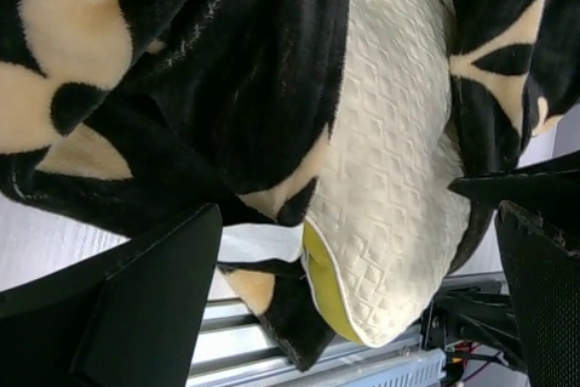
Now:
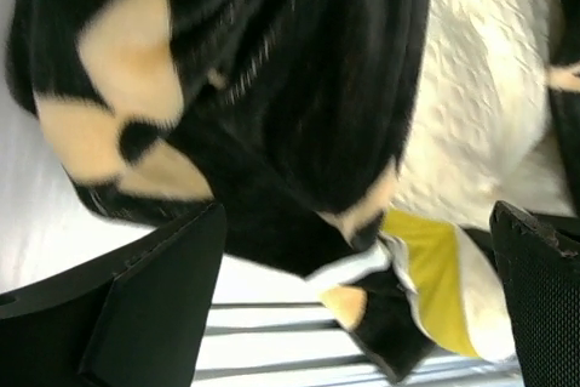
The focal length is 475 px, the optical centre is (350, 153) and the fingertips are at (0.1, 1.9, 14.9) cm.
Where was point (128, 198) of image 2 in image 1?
[47, 177]
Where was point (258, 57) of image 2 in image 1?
[203, 22]
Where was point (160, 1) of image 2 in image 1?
out of view
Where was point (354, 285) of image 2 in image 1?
[264, 270]
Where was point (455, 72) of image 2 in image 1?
[368, 51]
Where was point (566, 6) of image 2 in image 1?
[457, 4]
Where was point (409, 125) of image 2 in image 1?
[339, 94]
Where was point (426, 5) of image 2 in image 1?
out of view
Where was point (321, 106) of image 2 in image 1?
[258, 73]
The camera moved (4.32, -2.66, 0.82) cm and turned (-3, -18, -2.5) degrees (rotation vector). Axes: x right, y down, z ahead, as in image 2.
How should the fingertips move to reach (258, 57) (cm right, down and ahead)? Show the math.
Match in image 1: (203, 22)
Lens distortion: small
Corrected for the turn = (203, 22) rotated by (3, 18, 2.5) degrees = (362, -2)
Disparity in x = 362 − 258 = 104 px
Pixels from centre = 362 − 350 = 12 px
Depth = (focal length × move right − pixels from centre × move ahead) ÷ disparity = (475 × 4.32 − 12 × 0.82) ÷ 104 = (2052 − 9.84) ÷ 104 = 2042.16 ÷ 104 = 19.6 cm
Right of the camera = (x − centre x) × depth ÷ focal length = (258 − 350) × 19.6 ÷ 475 = -3.8 cm
Down from the camera = (y − centre y) × depth ÷ focal length = (57 − 153) × 19.6 ÷ 475 = -4.0 cm
From the fingertips = (right, down, depth) − fingertips = (-3.8, -4.0, 19.6) − (0.1, 1.9, 14.9) = (-3.9, -5.9, 4.7) cm
Between the fingers? no
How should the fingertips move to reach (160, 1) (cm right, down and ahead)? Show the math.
Match in image 1: out of view, so can't triangulate
Depth by eye ≈ 17.2 cm
Right of the camera = (x − centre x) × depth ÷ focal length = (160 − 350) × 17.2 ÷ 475 = -6.9 cm
Down from the camera = (y − centre y) × depth ÷ focal length = (1 − 153) × 17.2 ÷ 475 = -5.5 cm
From the fingertips = (right, down, depth) − fingertips = (-6.9, -5.5, 17.2) − (0.1, 1.9, 14.9) = (-7.0, -7.4, 2.3) cm
Between the fingers? no
